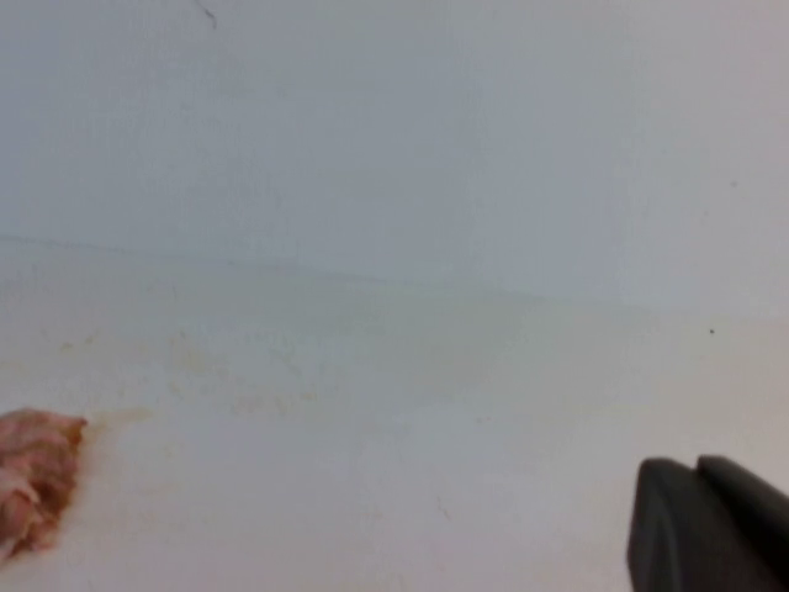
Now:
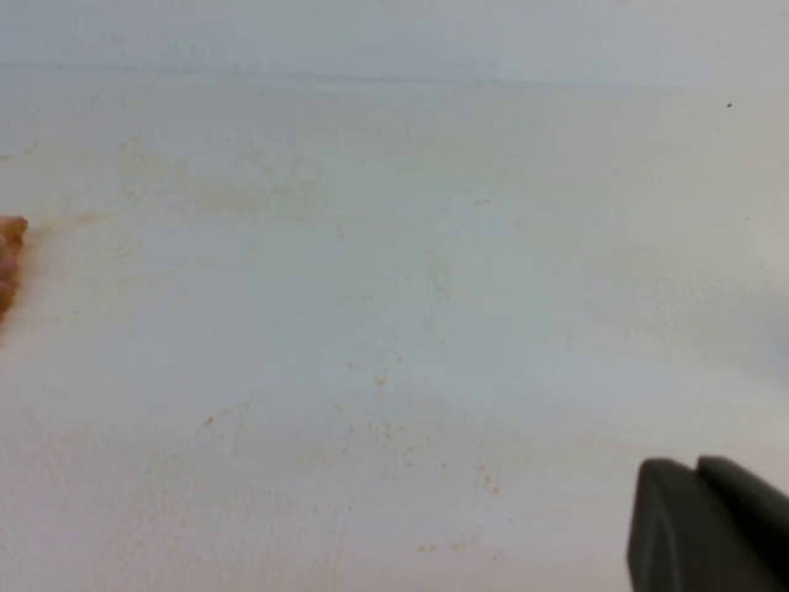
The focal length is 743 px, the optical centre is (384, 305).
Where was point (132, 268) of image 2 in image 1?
[175, 468]
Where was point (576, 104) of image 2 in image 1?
[573, 314]
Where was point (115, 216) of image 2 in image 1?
[162, 413]
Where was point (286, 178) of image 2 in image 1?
[314, 379]
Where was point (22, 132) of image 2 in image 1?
[82, 320]
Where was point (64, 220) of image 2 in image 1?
[117, 414]
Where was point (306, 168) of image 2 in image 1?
[332, 370]
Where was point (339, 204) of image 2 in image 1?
[360, 409]
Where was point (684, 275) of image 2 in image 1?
hidden
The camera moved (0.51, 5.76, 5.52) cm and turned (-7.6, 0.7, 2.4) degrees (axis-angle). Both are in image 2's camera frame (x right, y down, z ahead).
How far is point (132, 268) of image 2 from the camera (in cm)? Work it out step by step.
Match in image 1: (175, 468)
Lens distortion: small
Without the rotation = (175, 468) rotated by (7.6, -0.7, -2.4) degrees = (174, 376)
Parallax in y = 376 - 268 = 108 px
Pixels from centre = 376 - 305 = 71 px
Depth = (focal length * move down - pixels from centre * move ahead) / parallax = (743 * 5.76 - 71 * 5.52) / 108 = (4279.68 - 391.92) / 108 = 3887.76 / 108 = 36.0 cm
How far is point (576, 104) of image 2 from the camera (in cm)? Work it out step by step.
Match in image 1: (573, 314)
Lens distortion: small
Without the rotation = (573, 314) rotated by (7.6, -0.7, -2.4) degrees = (563, 207)
Parallax in y = 207 - 104 = 103 px
Pixels from centre = 207 - 305 = -98 px
Depth = (focal length * move down - pixels from centre * move ahead) / parallax = (743 * 5.76 - (-98) * 5.52) / 103 = (4279.68 - (-540.96)) / 103 = 4820.64 / 103 = 46.8 cm
